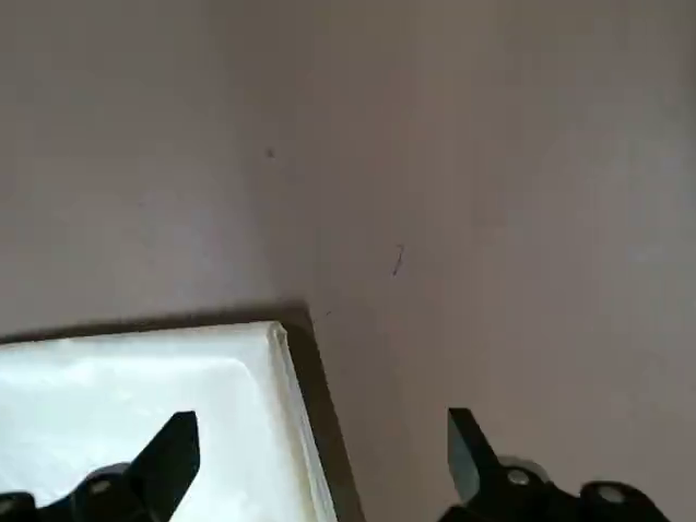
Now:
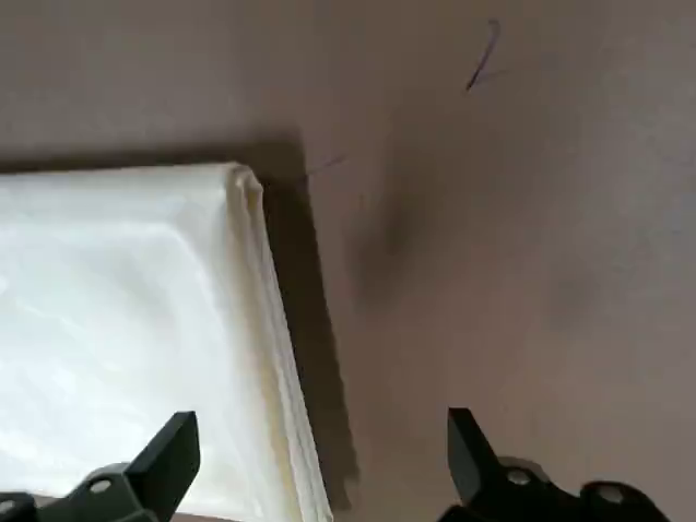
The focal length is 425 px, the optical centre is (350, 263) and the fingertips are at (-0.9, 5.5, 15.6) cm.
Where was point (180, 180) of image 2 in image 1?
[237, 332]
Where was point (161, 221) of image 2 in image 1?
[225, 355]
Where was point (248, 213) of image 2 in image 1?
[279, 347]
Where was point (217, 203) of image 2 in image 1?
[263, 343]
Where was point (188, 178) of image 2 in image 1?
[242, 330]
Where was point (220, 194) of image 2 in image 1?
[264, 338]
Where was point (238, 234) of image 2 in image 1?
[276, 359]
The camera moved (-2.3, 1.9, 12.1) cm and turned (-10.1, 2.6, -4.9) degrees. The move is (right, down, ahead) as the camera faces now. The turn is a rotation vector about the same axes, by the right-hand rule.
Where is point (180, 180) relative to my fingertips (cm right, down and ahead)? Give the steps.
Match in image 1: (237, 332)
Lens distortion: small
With the camera's turn undone = (237, 332) rotated by (10.1, -2.6, 4.9) degrees = (215, 246)
Disparity in y = 246 - 180 = 66 px
Pixels from centre = 246 - 263 = -17 px
Depth = (focal length · move down - pixels from centre · move ahead) / disparity = (425 · 1.9 - (-17) · 12.1) / 66 = (807.5 - (-205.7)) / 66 = 1013.2 / 66 = 15.4 cm
Right of the camera = (x - centre x) · depth / focal length = (180 - 350) · 15.4 / 425 = -6.2 cm
Down from the camera = (y - centre y) · depth / focal length = (180 - 263) · 15.4 / 425 = -3.0 cm
From the fingertips = (right, down, depth) - fingertips = (-6.2, -3.0, 15.4) - (-0.9, 5.5, 15.6) = (-5.3, -8.5, -0.2) cm
Would closing now pinch that exact spot? no
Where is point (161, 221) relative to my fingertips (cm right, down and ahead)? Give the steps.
Match in image 1: (225, 355)
Lens distortion: small
With the camera's turn undone = (225, 355) rotated by (10.1, -2.6, 4.9) degrees = (202, 268)
Disparity in y = 268 - 221 = 47 px
Pixels from centre = 268 - 263 = 5 px
Depth = (focal length · move down - pixels from centre · move ahead) / disparity = (425 · 1.9 - 5 · 12.1) / 47 = (807.5 - 60.5) / 47 = 747 / 47 = 15.9 cm
Right of the camera = (x - centre x) · depth / focal length = (161 - 350) · 15.9 / 425 = -7.1 cm
Down from the camera = (y - centre y) · depth / focal length = (221 - 263) · 15.9 / 425 = -1.6 cm
From the fingertips = (right, down, depth) - fingertips = (-7.1, -1.6, 15.9) - (-0.9, 5.5, 15.6) = (-6.2, -7.1, 0.3) cm
Would closing now pinch that exact spot? no
